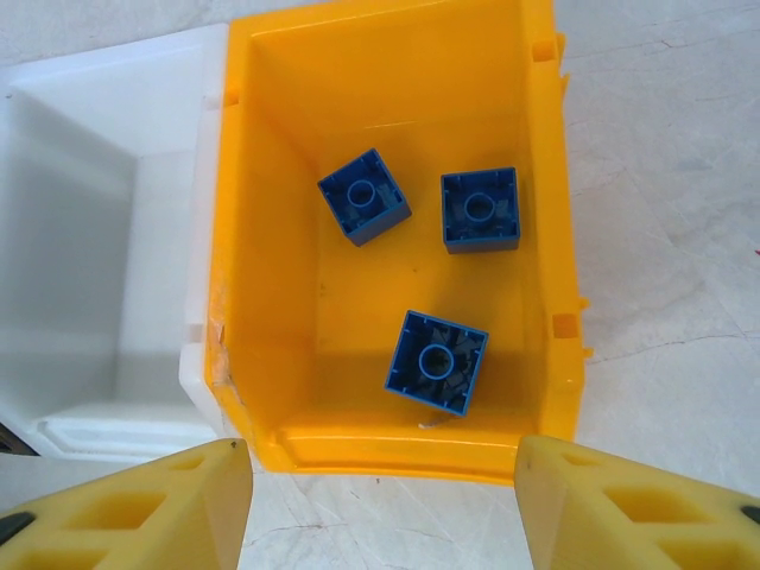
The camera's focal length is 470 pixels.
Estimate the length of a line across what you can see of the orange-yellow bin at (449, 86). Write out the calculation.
Actual size ≈ 12.0 cm
Opposite edges: (214, 241), (571, 241)
Apparent size = 571 − 214 = 357 px
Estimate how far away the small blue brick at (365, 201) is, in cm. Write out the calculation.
Actual size ≈ 3.5 cm
Opposite edges: (345, 166), (383, 230)
Apparent size = √((383 − 345)² + (230 − 166)²) = 74 px
Depth = focal length × actual size / apparent size = 470 × 3.5 / 74 = 22.2 cm
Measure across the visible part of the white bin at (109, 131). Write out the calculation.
Actual size ≈ 18.7 cm
Opposite edges: (113, 458), (114, 48)
Apparent size = √((114 − 113)² + (458 − 48)²) = 410 px
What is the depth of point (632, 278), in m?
0.202
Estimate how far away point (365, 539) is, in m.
0.213
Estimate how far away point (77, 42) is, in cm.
31.5
